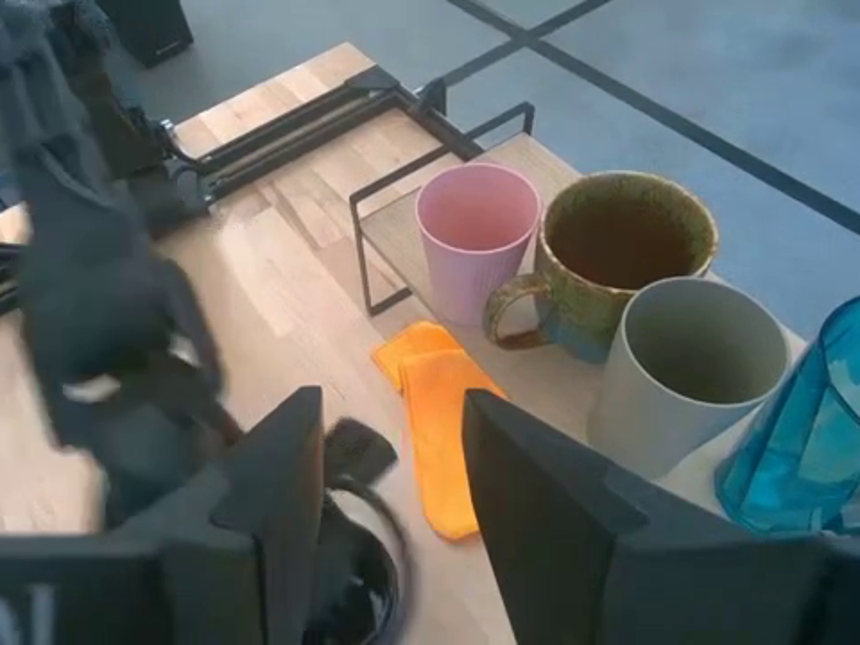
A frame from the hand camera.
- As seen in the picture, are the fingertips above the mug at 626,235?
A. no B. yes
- A
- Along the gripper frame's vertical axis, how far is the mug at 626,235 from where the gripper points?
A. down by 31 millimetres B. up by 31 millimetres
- A
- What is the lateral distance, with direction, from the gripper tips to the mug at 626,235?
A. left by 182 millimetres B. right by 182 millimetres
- B
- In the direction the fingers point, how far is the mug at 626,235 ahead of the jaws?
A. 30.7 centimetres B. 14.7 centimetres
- A
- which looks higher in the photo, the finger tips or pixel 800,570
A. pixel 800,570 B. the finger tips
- B
